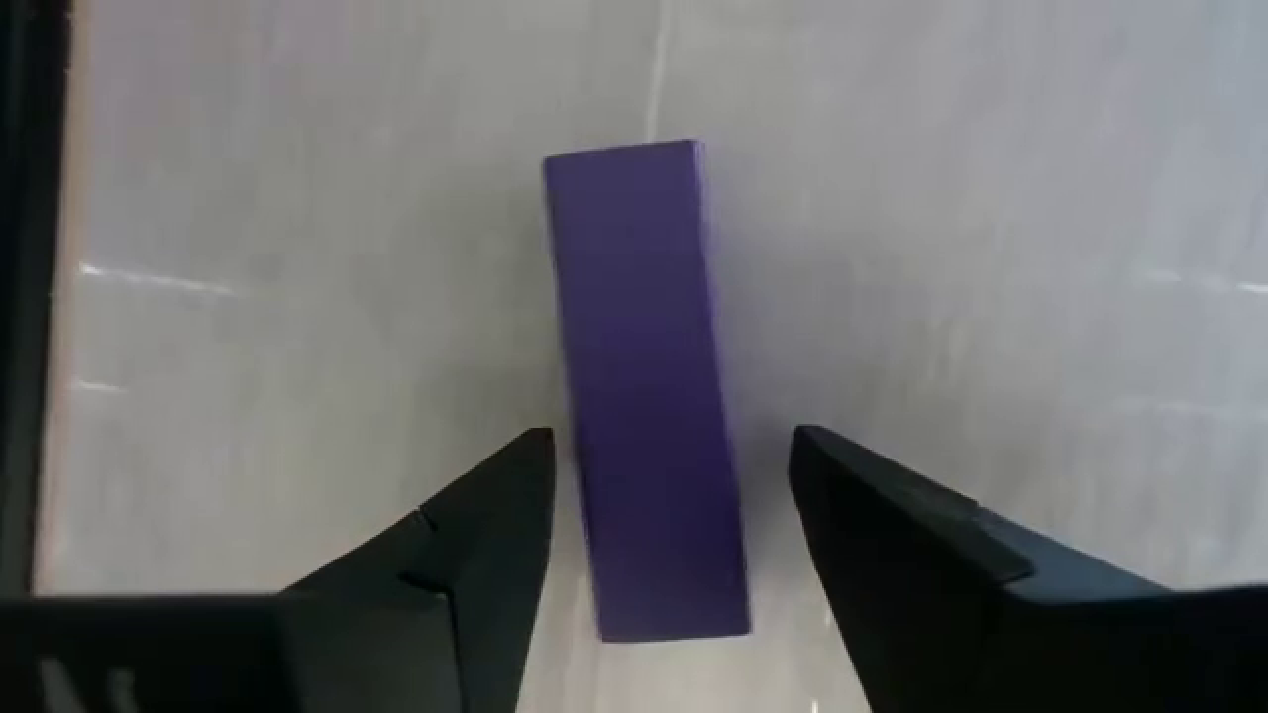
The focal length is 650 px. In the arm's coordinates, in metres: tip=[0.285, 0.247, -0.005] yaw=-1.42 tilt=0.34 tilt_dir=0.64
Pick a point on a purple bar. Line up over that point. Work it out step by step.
Purple bar: pixel (644, 377)
Where the gripper would land: (692, 458)
Gap right in the image ≈ -0.006 m
Gap up in the image ≈ 0.016 m
Image right, in the arm's axes = (cos(yaw), sin(yaw)) = (cos(-1.42), sin(-1.42)) = (0.150, -0.989)
Image up, in the arm's axes = (-sin(yaw), cos(yaw)) = (0.989, 0.150)
Move = gap right * image right + gap up * image up = -0.006 * (0.150, -0.989) + 0.016 * (0.989, 0.150) = (0.015, 0.008) m
New position = tip + move = (0.285, 0.247) + (0.015, 0.008) = (0.300, 0.255) m
Distance to move = sqrt(0.015^2 + 0.008^2) = 0.017 m
Already lined up (within 0.02 m)? 0.017 < 0.02, so yes
